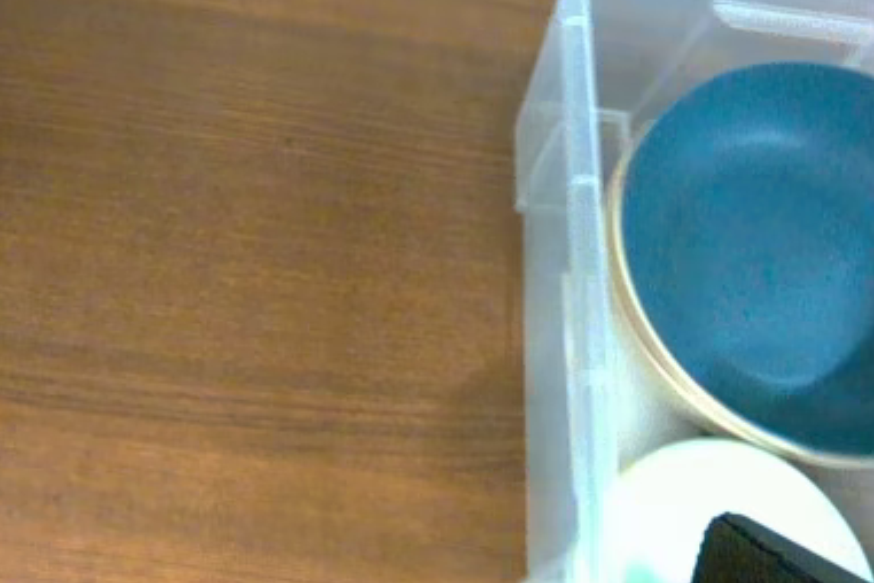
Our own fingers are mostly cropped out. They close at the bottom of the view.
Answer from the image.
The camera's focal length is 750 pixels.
Point the gripper at the container at [684, 5]: going by the camera picture, up or down?
Answer: up
sideways offset the container at [684, 5] vs gripper
Report lengths in cm.
Answer: 17.5 right
